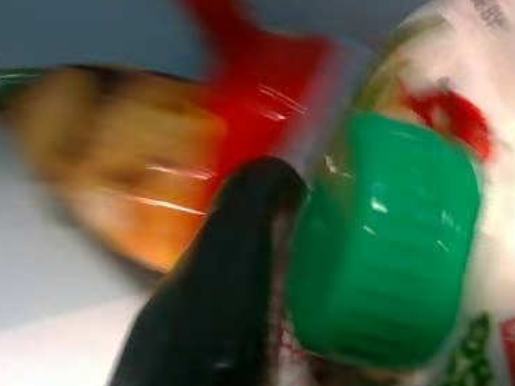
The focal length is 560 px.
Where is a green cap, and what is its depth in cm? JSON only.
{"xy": [388, 216], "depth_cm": 7.2}
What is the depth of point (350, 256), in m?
0.070
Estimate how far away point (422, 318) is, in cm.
7.1
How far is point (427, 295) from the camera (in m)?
0.071
